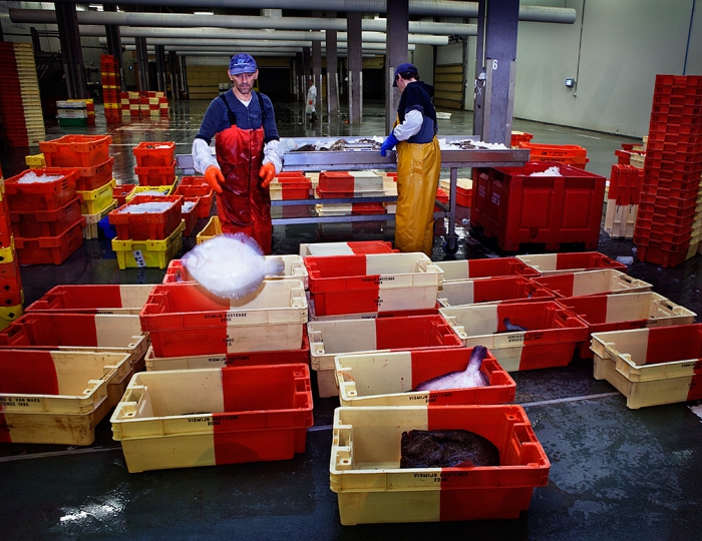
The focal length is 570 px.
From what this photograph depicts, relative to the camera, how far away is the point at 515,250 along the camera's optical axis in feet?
20.6

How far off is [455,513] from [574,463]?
32.8 inches

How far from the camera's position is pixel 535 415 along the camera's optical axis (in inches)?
131

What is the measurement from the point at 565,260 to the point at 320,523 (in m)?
3.39

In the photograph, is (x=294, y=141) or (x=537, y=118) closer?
(x=294, y=141)

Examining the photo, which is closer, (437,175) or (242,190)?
(242,190)

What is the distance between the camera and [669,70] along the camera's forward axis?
46.3ft

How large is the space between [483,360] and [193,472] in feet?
5.26

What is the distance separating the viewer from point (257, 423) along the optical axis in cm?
272

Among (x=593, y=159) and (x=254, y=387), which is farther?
(x=593, y=159)

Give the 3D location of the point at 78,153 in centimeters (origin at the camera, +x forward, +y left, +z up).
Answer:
(677, 324, 139)

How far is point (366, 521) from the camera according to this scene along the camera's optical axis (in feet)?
7.97

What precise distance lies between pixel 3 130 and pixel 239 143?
13.1 meters

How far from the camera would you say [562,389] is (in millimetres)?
3611

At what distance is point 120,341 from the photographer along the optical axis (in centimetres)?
381

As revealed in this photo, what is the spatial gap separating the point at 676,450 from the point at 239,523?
2.26 m

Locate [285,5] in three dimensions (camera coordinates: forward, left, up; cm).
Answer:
(1277, 147, 595)

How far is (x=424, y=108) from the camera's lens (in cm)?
518

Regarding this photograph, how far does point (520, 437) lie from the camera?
2527mm

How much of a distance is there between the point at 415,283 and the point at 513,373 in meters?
0.89

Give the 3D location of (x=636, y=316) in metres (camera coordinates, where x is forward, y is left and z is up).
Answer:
(4.30, -2.16, -0.35)

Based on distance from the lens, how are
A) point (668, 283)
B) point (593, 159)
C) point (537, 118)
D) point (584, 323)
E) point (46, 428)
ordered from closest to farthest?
1. point (46, 428)
2. point (584, 323)
3. point (668, 283)
4. point (593, 159)
5. point (537, 118)

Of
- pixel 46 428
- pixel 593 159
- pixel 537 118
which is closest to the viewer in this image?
pixel 46 428
